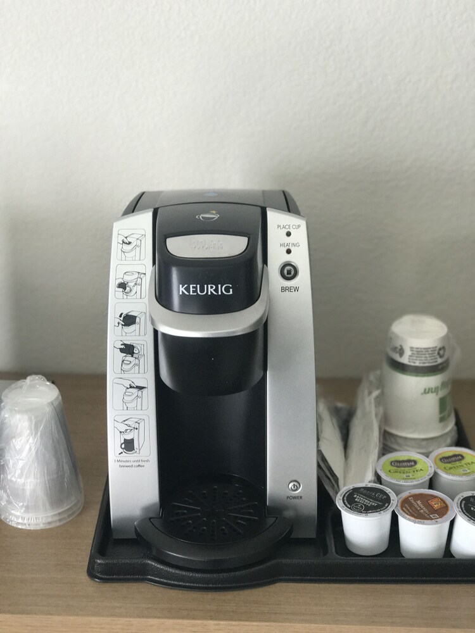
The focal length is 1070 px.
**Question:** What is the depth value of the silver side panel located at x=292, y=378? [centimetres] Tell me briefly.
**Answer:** I'd estimate 87.0 cm.

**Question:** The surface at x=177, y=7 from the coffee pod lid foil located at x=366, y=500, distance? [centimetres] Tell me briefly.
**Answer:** Around 51.8 cm.

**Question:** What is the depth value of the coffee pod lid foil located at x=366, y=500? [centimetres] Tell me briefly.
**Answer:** The depth is 87.9 cm.

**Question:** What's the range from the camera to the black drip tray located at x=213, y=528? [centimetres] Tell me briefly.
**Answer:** Estimated at 86.8 cm.

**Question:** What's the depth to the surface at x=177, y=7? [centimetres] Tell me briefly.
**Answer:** The camera is 105.7 cm from the surface at x=177, y=7.

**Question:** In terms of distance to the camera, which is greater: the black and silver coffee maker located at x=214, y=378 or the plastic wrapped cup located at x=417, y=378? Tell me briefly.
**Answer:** It would be the plastic wrapped cup.

